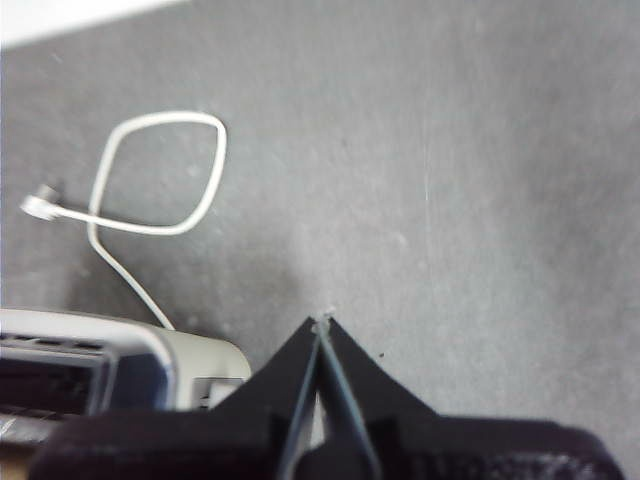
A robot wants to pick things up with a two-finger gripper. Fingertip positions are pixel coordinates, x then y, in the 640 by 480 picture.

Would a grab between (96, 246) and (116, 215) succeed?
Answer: No

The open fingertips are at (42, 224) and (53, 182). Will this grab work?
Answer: Yes

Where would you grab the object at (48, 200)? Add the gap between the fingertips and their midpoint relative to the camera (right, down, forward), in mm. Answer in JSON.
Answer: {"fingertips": [[67, 226], [82, 204]], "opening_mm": 32, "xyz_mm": [-312, -28, 559]}

